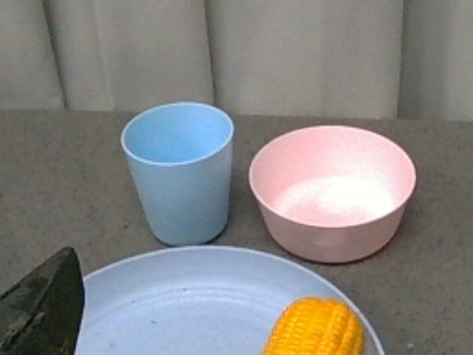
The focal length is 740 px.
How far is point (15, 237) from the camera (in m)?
0.543
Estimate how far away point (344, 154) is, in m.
0.587
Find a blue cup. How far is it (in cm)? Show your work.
Location: (174, 143)
Endpoints: (132, 173), (230, 173)
Span in the image = 230 - 132 = 98 px
Physical span ≈ 6.6 cm
Distance = focal length * physical span / span in the image = 740 * 6.6 / 98 = 49.8 cm
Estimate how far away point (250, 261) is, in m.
0.481
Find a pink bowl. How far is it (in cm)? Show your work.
Location: (331, 185)
Endpoints: (254, 194), (411, 194)
Span in the image = 411 - 254 = 157 px
Physical span ≈ 11.5 cm
Distance = focal length * physical span / span in the image = 740 * 11.5 / 157 = 54.2 cm
